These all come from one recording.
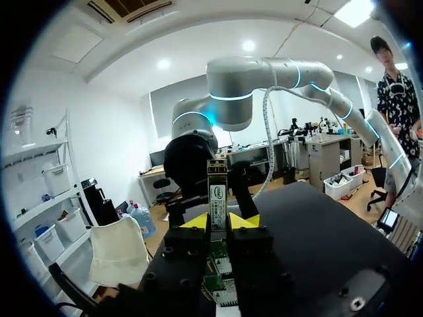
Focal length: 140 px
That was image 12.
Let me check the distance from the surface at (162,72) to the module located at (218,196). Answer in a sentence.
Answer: distance from the surface at (162,72) to the module located at (218,196) is roughly 2.93 metres
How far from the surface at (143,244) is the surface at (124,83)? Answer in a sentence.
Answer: The estimated distance from the surface at (143,244) to the surface at (124,83) is 2.77 metres.
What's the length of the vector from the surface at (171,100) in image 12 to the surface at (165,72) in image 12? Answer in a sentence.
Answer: The distance from the surface at (171,100) in image 12 to the surface at (165,72) in image 12 is 0.78 metres.
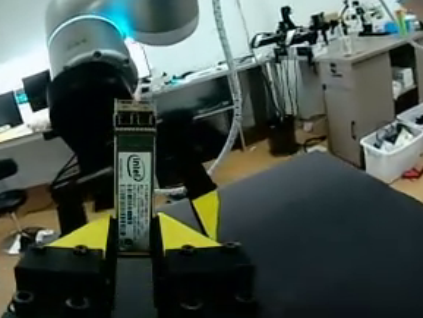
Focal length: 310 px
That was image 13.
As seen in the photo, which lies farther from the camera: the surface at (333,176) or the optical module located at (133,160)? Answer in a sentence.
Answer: Depth comparison of the surface at (333,176) and the optical module located at (133,160): the farther is the surface at (333,176).
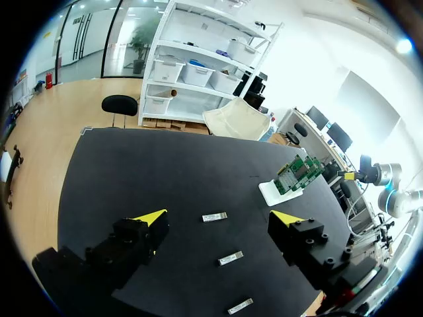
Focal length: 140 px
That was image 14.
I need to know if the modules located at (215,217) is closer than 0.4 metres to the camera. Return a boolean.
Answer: true
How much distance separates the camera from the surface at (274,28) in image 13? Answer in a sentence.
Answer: The camera sees the surface at (274,28) in image 13 at a depth of 2.92 metres.
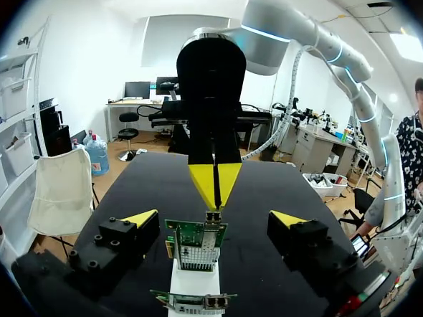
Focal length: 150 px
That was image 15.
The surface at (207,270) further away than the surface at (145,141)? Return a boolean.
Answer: false
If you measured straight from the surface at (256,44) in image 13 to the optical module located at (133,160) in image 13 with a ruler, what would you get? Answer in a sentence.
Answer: distance from the surface at (256,44) in image 13 to the optical module located at (133,160) in image 13 is roughly 2.45 metres
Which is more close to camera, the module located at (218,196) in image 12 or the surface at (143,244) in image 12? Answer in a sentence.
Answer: The nearer to the camera, of the module located at (218,196) in image 12 and the surface at (143,244) in image 12, is the module located at (218,196) in image 12.
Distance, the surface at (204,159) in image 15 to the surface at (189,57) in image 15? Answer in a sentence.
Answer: The segment joining the surface at (204,159) in image 15 and the surface at (189,57) in image 15 has a length of 0.09 metres.
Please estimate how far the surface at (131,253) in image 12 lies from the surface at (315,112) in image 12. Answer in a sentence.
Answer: The vector from the surface at (131,253) in image 12 to the surface at (315,112) in image 12 has a length of 4.03 metres.
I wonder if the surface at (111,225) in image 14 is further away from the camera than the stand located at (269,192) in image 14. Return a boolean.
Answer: false
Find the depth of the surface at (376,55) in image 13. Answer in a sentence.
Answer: In camera coordinates, the surface at (376,55) in image 13 has a depth of 1.75 metres.
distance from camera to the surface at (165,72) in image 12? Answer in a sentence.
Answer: The distance from the camera to the surface at (165,72) in image 12 is 2.18 metres.
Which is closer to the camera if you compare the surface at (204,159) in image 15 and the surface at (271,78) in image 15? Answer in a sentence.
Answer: Between the surface at (271,78) in image 15 and the surface at (204,159) in image 15, the nearer to the camera turns out to be the surface at (204,159) in image 15.
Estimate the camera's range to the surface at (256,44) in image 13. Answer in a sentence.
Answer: The surface at (256,44) in image 13 appears at a camera distance of 2.35 metres.
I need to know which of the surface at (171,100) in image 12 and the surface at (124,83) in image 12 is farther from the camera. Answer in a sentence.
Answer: Of the surface at (171,100) in image 12 and the surface at (124,83) in image 12, the one sitting further away is the surface at (171,100) in image 12.
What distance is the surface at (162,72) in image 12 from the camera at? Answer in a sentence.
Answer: The distance from the camera to the surface at (162,72) in image 12 comes out to 2.16 metres.
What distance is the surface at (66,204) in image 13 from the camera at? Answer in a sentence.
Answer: The surface at (66,204) in image 13 appears at a camera distance of 0.24 metres.
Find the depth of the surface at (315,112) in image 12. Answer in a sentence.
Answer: The camera depth at the surface at (315,112) in image 12 is 2.59 metres.
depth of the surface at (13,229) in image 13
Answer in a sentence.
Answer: From where the picture was taken, the surface at (13,229) in image 13 is about 2.15 metres away.
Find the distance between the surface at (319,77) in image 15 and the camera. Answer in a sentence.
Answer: From the lens, the surface at (319,77) in image 15 is about 2.26 metres away.
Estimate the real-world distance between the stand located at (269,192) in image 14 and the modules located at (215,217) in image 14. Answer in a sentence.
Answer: distance from the stand located at (269,192) in image 14 to the modules located at (215,217) in image 14 is roughly 0.21 metres
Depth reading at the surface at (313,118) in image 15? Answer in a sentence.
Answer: The surface at (313,118) in image 15 sits 1.72 metres from the camera.
